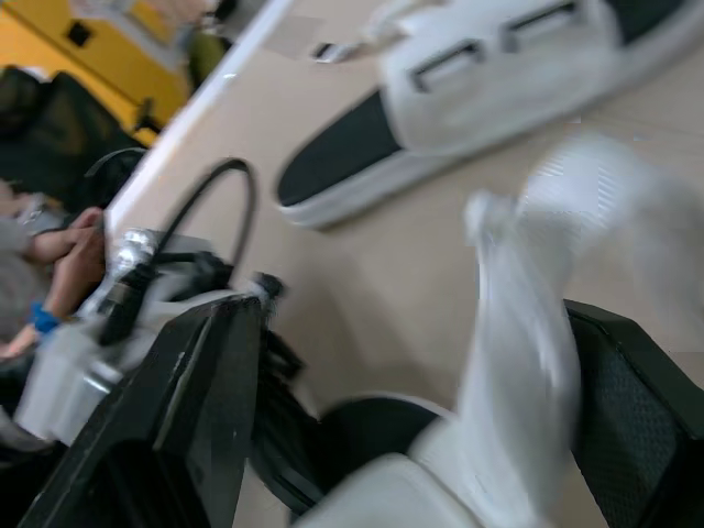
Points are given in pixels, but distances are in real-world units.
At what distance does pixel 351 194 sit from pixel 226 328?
213mm

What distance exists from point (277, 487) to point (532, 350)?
15.5 centimetres

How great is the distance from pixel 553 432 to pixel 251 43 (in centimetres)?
76.4

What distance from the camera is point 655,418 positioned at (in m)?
0.06

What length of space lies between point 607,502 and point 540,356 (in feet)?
0.08

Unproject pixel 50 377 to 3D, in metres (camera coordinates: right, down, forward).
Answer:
(-0.116, 0.042, 0.164)

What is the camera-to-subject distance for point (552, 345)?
0.07 metres

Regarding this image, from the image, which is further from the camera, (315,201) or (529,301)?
(315,201)

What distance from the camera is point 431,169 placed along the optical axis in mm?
260

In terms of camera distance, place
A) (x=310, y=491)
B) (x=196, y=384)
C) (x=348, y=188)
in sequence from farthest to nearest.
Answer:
(x=348, y=188) → (x=310, y=491) → (x=196, y=384)

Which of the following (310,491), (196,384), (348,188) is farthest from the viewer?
(348,188)

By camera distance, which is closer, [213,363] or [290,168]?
[213,363]

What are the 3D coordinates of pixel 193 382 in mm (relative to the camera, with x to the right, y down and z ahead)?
(-23, 17, 63)

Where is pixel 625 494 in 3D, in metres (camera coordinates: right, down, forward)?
(0.041, 0.034, 0.064)

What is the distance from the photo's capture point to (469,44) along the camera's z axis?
8.27 inches

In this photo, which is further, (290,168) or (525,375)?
(290,168)

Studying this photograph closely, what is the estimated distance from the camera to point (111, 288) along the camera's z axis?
17.3 cm

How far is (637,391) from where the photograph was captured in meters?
0.06

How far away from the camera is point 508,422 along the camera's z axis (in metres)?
0.07

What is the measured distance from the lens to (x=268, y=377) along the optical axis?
21.5 centimetres

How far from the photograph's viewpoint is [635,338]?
0.220 ft

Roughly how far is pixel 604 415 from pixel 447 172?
0.21 m
